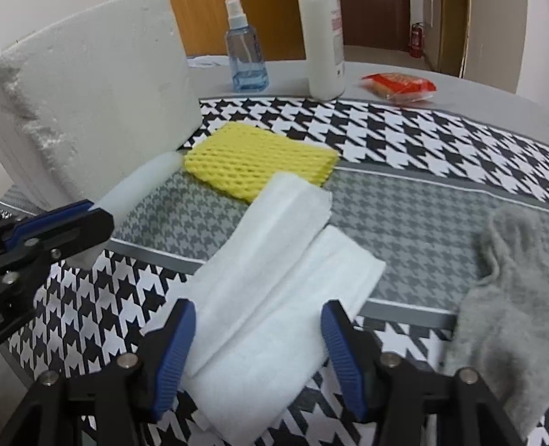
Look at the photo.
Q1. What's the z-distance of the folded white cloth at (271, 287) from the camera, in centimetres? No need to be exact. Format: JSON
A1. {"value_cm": 14}

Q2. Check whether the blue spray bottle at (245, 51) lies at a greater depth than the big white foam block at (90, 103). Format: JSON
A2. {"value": true}

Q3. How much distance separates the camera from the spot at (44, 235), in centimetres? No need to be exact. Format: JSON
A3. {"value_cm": 10}

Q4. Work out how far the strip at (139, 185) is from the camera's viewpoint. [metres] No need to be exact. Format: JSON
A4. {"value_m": 0.16}

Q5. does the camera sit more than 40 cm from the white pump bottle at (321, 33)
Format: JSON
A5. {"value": false}

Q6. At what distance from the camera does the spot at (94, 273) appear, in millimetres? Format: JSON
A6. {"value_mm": 172}

